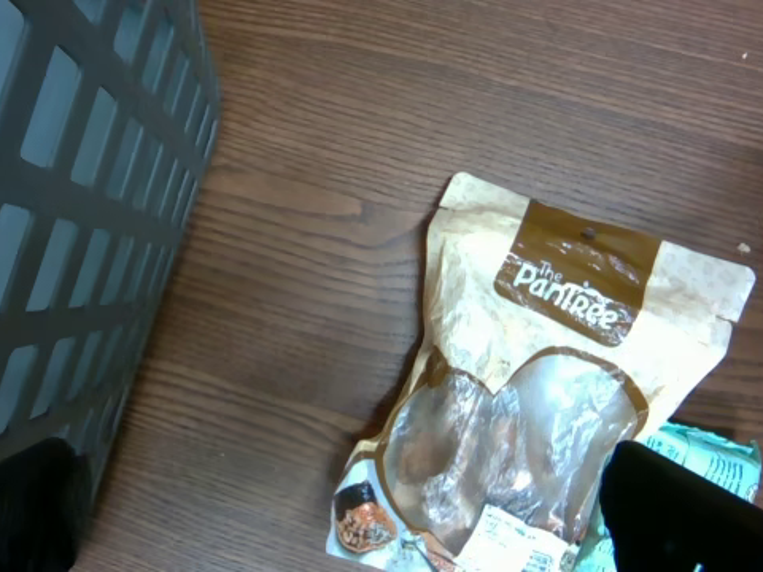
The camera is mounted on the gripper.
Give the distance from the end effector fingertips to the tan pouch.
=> 0.226 m
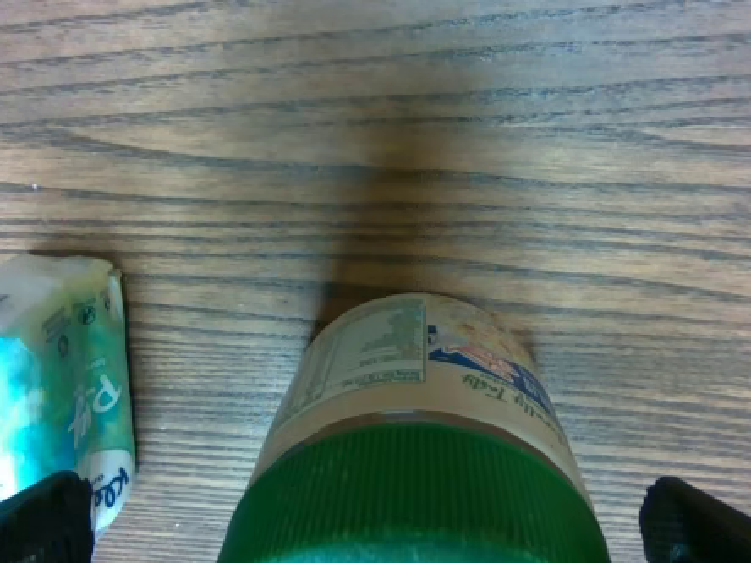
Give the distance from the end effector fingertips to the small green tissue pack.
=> 0.075 m
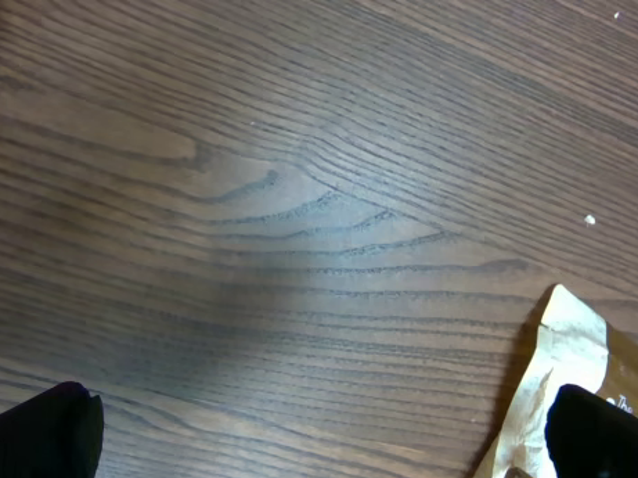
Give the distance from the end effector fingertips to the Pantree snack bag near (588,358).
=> 0.239 m
